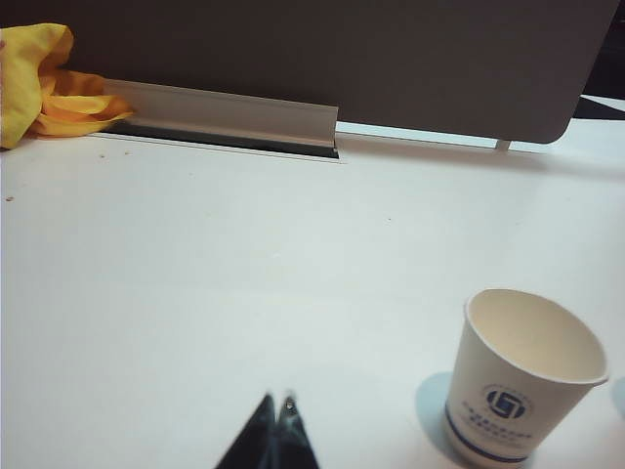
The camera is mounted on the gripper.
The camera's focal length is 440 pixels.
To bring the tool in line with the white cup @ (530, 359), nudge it right.
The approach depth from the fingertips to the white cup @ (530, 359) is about 142 mm.
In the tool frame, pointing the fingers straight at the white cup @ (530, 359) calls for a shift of 138 mm right and 122 mm down.
